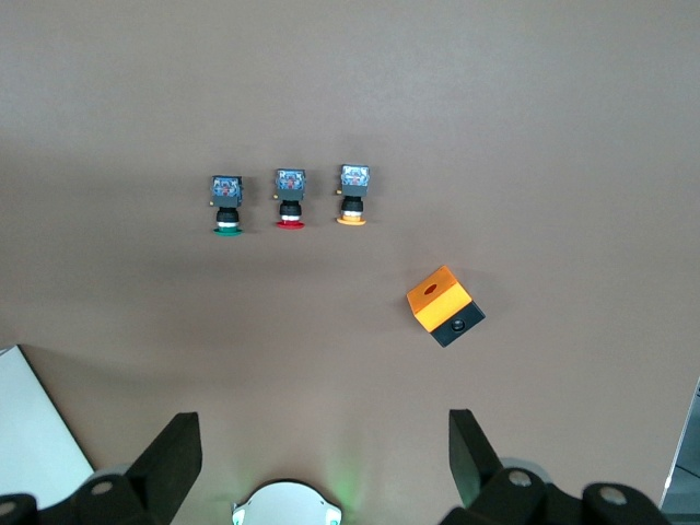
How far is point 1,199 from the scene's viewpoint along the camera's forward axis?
0.565 m

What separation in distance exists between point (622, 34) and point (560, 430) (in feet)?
1.961

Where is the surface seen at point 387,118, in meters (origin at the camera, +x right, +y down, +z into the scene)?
(0.046, -0.189, 0.548)

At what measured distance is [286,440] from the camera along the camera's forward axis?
70.2 cm

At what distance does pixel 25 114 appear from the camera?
1.750 feet

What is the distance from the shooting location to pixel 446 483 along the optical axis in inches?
29.09

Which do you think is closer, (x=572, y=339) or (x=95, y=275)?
(x=95, y=275)

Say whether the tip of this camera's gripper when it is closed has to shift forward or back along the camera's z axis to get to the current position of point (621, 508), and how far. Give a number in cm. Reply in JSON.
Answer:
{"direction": "back", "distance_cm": 7.3}

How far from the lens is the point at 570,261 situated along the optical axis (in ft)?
2.020

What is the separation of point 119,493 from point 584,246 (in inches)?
25.45

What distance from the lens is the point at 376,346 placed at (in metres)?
0.651

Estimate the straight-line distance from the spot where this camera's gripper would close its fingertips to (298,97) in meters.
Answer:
0.465

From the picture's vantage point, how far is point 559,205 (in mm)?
589

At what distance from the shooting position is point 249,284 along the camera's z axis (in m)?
0.614

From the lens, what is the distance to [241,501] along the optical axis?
74.0 centimetres

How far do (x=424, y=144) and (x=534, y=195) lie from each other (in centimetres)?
17.0

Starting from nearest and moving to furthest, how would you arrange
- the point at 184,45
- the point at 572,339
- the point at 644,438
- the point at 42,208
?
the point at 184,45 < the point at 42,208 < the point at 572,339 < the point at 644,438

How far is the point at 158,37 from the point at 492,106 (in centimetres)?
42.7

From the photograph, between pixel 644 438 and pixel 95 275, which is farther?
pixel 644 438

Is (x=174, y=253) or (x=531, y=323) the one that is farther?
(x=531, y=323)

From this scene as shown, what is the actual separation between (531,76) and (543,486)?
55.5 centimetres

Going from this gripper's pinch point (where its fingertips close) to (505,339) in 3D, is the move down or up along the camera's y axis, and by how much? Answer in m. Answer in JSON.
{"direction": "down", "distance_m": 0.057}

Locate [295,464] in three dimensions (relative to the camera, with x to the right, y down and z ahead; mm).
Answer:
(-97, 341, 718)

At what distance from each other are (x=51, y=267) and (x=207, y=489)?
17.50 inches

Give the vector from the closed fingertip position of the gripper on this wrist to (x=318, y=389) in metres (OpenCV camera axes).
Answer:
(-0.043, 0.140, 0.509)

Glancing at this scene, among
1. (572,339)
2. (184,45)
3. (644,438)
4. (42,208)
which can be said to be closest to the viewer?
(184,45)

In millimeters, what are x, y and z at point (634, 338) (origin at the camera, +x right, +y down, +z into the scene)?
(443, 116, 657)
